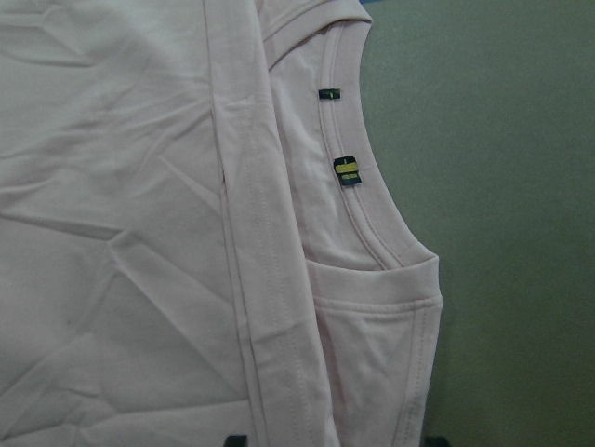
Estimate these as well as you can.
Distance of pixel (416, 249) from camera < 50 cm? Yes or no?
yes

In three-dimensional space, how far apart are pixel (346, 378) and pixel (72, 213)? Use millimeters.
Somewhere around 167 mm.

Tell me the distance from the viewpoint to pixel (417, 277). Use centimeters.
21 cm, roughly.

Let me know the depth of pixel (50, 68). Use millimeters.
Its depth is about 266 mm.

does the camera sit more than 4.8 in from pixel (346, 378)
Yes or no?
yes

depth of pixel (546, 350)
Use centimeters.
I'd say 20 cm.

